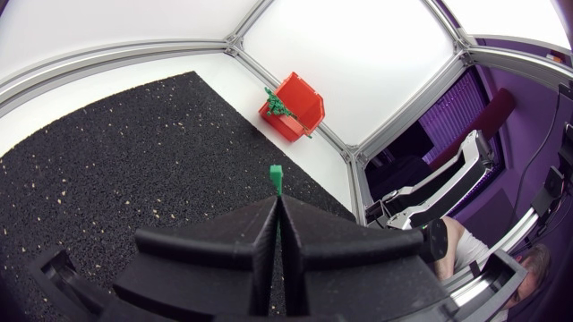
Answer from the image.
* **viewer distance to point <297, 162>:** 528 mm
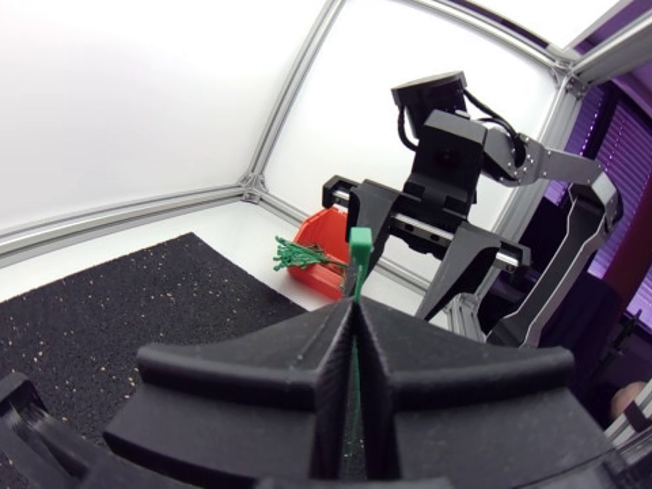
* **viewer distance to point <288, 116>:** 855 mm
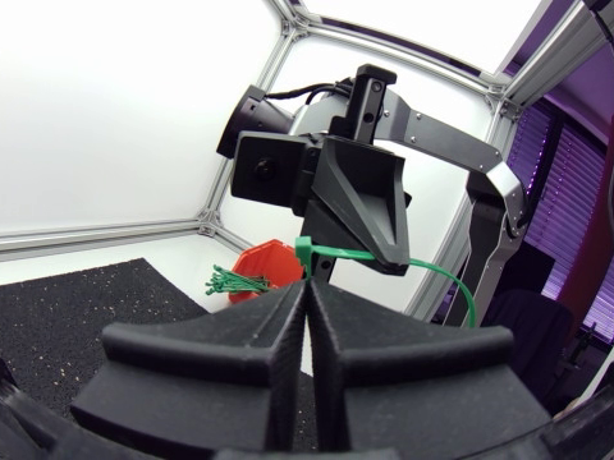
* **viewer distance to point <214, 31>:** 575 mm
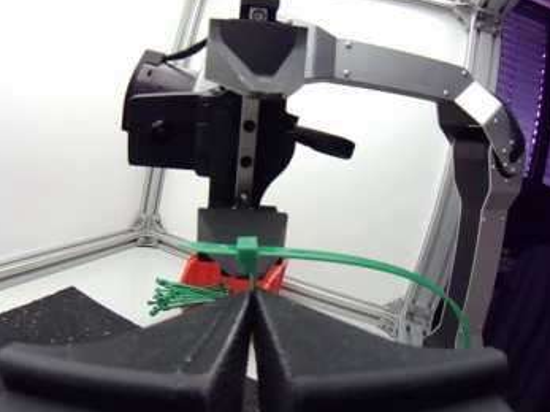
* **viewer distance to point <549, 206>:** 1482 mm
